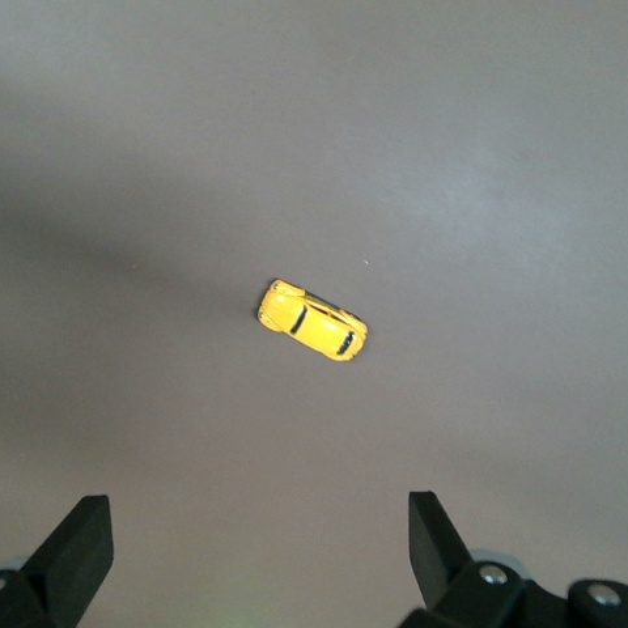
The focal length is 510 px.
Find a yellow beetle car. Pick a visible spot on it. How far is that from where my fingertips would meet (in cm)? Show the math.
Where the fingertips would meet: pixel (261, 500), depth: about 16.4 cm
Yellow beetle car: pixel (289, 310), depth: about 45.9 cm
Forward = object depth - fingertip depth = 45.9 - 16.4 = 29.5 cm
Right of the fingertips: about 0.6 cm
Down from the fingertips: about -6.5 cm
Distance = sqrt(forward^2 + right^2 + down^2) = sqrt(29.5^2 + 0.6^2 + (-6.5)^2) = 30.2 cm
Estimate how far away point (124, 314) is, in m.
0.498
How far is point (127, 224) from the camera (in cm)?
47.5
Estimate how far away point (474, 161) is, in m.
0.459
